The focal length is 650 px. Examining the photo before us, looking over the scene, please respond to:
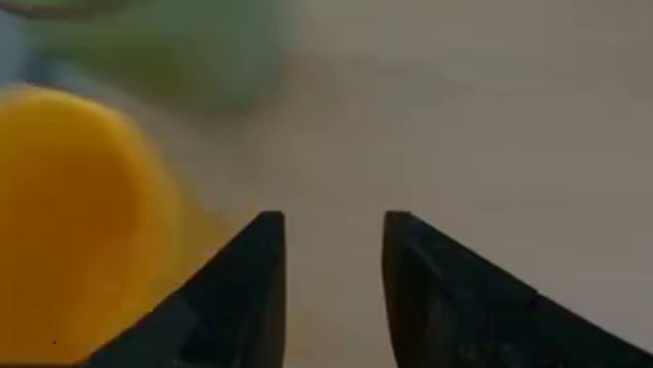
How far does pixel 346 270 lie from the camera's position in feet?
0.743

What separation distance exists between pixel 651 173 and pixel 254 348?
0.618 feet

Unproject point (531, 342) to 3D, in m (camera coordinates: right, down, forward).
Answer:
(0.020, 0.015, 0.066)

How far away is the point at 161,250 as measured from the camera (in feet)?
0.461

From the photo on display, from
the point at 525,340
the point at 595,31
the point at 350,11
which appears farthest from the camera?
the point at 350,11

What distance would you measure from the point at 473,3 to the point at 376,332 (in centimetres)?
12.8

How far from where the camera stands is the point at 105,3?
0.495 feet

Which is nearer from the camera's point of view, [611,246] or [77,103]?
[77,103]

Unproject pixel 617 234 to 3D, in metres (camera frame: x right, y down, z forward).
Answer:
(0.092, 0.016, 0.214)

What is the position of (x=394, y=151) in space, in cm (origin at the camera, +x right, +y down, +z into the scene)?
(2.4, -1.2, 23.6)

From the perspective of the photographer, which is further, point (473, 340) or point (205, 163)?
point (205, 163)

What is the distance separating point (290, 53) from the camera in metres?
0.257

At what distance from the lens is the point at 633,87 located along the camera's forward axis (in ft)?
0.745

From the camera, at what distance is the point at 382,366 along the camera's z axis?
0.215m

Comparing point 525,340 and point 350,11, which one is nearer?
point 525,340

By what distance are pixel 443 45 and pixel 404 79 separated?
0.77 inches

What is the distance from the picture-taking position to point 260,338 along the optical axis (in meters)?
0.073

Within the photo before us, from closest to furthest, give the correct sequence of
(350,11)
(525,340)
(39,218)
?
(525,340)
(39,218)
(350,11)

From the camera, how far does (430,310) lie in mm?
84

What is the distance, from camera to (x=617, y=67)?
230 mm

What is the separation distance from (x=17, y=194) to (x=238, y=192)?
87mm

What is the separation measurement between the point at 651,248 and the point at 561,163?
0.037m

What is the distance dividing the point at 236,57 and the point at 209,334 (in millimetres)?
166
